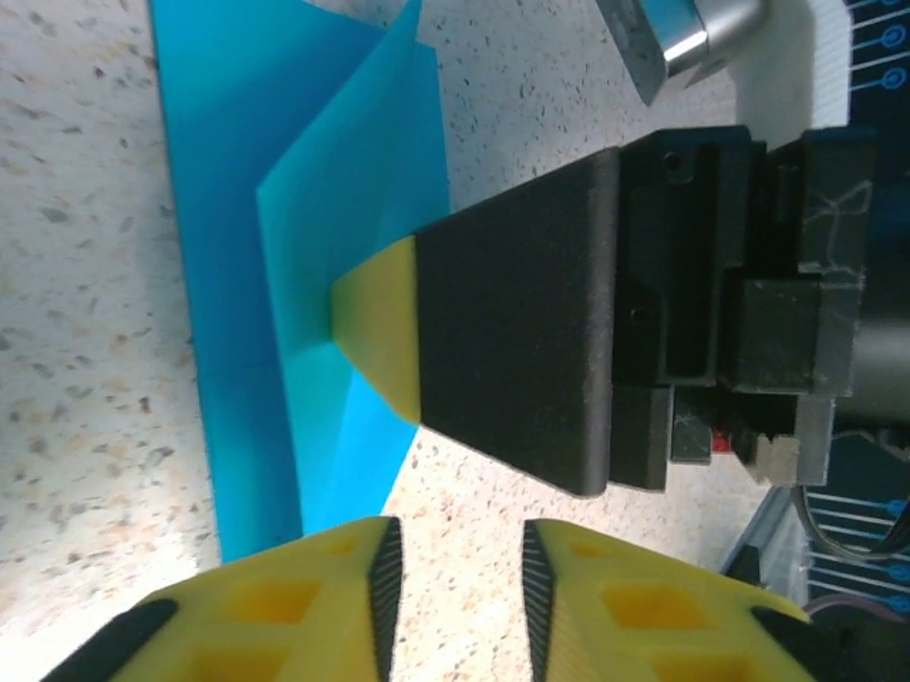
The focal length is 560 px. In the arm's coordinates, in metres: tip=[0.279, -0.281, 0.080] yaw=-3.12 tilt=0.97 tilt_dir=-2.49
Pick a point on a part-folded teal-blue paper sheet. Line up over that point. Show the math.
Part-folded teal-blue paper sheet: at (304, 114)
Where the gripper would land: (253, 482)
Offset right in the image ≈ 0.011 m
Offset up in the image ≈ 0.098 m
Image right, in the arm's axes = (cos(yaw), sin(yaw)) = (cos(-3.12), sin(-3.12)) = (-1.000, -0.022)
Image up, in the arm's axes = (-sin(yaw), cos(yaw)) = (0.022, -1.000)
Move = offset right × image right + offset up × image up = 0.011 × (-1.000, -0.022) + 0.098 × (0.022, -1.000) = (-0.009, -0.098) m
New position = tip + move = (0.279, -0.281) + (-0.009, -0.098) = (0.270, -0.379) m
Distance to move = √((-0.009)² + (-0.098)²) = 0.098 m
Already lined up (within 0.02 m)? 0.098 ≥ 0.02, so no
